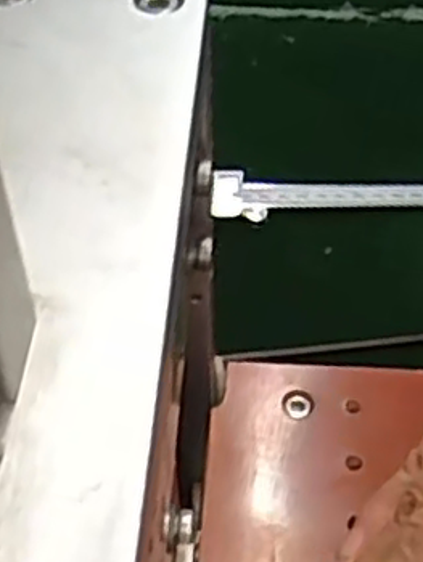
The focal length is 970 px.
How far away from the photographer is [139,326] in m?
0.146

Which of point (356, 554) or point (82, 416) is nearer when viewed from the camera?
point (82, 416)

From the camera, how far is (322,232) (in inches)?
19.40

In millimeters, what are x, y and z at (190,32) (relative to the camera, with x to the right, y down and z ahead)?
(-4, -48, 191)

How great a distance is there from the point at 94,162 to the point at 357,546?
13.4 centimetres

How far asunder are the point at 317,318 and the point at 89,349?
1.035ft

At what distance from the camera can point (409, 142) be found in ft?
1.869

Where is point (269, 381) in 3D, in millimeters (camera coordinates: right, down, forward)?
(18, 31, 301)

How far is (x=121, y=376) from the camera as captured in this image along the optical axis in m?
0.140

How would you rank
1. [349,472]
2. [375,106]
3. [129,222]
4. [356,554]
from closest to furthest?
1. [129,222]
2. [356,554]
3. [349,472]
4. [375,106]

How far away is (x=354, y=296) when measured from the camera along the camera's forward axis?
462 millimetres

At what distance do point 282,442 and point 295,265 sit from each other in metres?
0.196

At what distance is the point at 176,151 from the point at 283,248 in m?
0.317

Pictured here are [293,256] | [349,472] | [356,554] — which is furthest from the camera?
[293,256]

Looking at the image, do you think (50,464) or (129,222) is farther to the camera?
(129,222)

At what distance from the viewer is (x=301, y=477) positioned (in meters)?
0.278

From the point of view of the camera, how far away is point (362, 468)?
0.280 meters

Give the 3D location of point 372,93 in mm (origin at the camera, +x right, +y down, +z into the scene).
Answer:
(97, -113, 585)

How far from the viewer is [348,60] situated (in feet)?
1.967

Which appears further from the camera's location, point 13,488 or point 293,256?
point 293,256

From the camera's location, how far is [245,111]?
1.888ft

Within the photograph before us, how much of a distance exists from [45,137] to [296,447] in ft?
0.477
